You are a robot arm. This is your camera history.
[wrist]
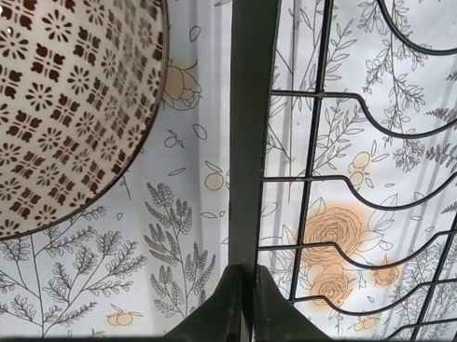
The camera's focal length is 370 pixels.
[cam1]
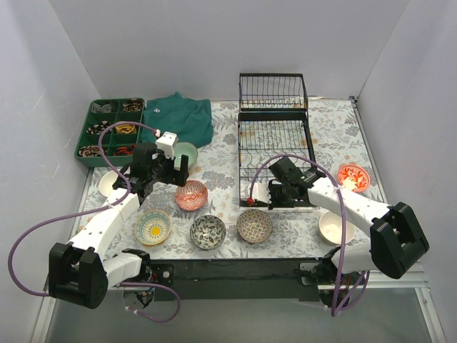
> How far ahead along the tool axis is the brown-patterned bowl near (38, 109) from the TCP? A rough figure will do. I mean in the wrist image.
3 cm
